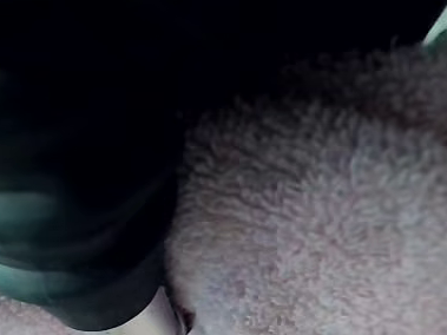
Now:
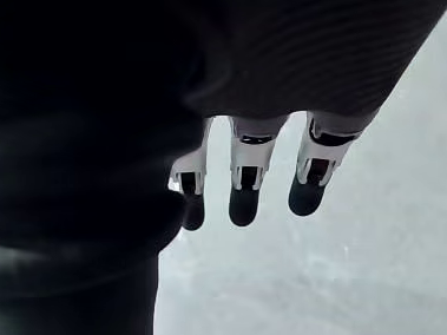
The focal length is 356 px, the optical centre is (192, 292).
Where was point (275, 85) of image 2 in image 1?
on the gripper
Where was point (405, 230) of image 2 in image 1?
out of view
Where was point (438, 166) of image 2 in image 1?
out of view
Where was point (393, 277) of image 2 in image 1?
out of view
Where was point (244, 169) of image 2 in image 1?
moved
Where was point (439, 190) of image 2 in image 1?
out of view
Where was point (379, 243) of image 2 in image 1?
out of view
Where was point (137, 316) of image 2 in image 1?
on the gripper
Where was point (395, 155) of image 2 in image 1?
out of view
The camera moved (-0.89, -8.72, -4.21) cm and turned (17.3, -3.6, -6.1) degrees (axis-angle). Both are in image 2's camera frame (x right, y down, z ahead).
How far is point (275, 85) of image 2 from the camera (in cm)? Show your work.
In image 1: it moves with the camera, so can't triangulate
Depth ≈ 7.1 cm
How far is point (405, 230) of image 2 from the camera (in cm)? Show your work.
In image 1: out of view, so can't triangulate
Depth ≈ 26.9 cm
